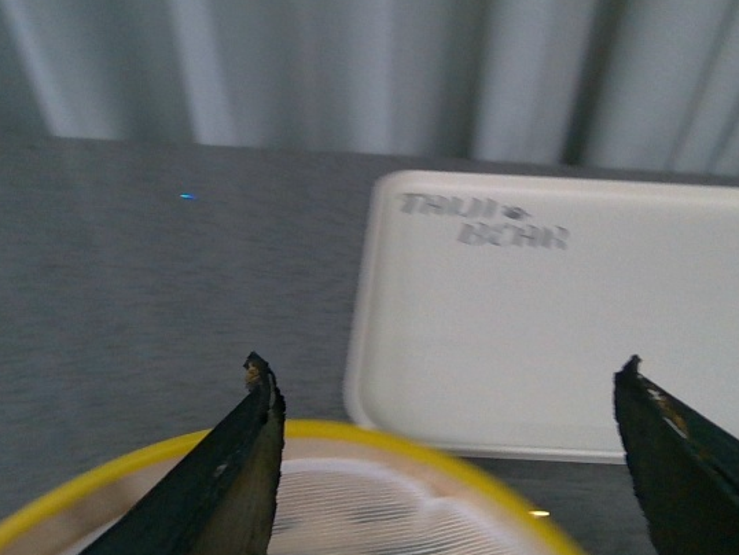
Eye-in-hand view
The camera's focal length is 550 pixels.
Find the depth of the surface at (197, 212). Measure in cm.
44 centimeters.
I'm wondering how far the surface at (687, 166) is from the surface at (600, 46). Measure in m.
Best guess: 0.14 meters.
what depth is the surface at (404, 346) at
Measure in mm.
About 322 millimeters from the camera.
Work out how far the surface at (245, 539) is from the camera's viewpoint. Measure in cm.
8 centimeters from the camera.
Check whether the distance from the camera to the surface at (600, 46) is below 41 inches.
yes
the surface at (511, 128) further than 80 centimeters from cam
no
